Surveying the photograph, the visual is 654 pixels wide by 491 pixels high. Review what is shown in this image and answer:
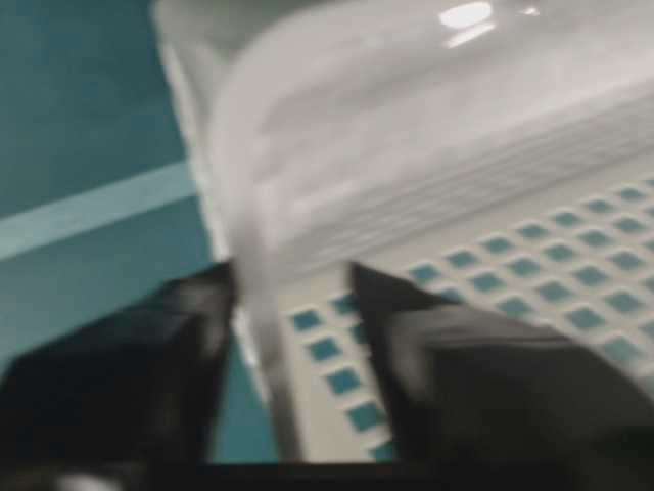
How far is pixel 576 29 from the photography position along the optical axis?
239mm

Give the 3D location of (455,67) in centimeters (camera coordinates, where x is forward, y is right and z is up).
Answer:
(22.5, 4.8, 6.0)

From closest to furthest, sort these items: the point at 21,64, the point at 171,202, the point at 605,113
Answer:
the point at 21,64, the point at 171,202, the point at 605,113

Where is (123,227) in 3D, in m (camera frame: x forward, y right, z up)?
(0.210, -0.062, 0.004)

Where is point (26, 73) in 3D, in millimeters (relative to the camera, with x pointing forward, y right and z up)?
(180, -80, 47)

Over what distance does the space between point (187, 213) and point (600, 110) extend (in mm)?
169

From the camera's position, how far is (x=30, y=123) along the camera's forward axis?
7.32 inches

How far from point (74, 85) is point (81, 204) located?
37 millimetres

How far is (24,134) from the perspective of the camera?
0.19 meters

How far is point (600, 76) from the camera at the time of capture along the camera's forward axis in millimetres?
252

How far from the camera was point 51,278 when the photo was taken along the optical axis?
209 millimetres

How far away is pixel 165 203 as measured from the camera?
0.21 m

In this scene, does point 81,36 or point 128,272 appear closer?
point 81,36

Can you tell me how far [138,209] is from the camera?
209mm

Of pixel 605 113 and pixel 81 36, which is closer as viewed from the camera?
pixel 81 36

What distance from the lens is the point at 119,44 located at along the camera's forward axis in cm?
18.5

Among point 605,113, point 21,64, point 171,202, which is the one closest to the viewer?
point 21,64

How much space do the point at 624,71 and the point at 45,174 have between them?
0.714 feet

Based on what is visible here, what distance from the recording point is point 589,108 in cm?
25.8

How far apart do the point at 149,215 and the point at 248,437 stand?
12.2 centimetres

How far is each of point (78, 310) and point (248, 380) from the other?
83mm

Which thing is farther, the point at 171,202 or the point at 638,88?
the point at 638,88

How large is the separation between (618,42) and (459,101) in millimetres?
72
